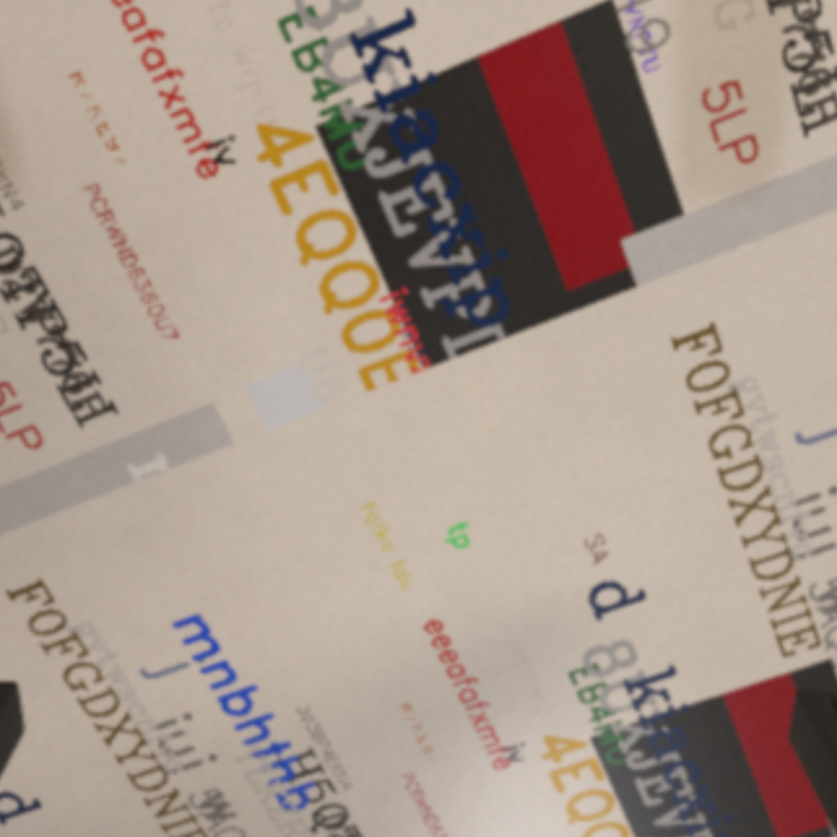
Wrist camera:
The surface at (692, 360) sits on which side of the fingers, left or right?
right

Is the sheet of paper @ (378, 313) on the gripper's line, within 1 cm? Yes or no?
no

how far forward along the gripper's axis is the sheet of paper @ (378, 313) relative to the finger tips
It's 3.1 cm.

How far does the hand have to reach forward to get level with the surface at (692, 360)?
About 3.1 cm, forward only.

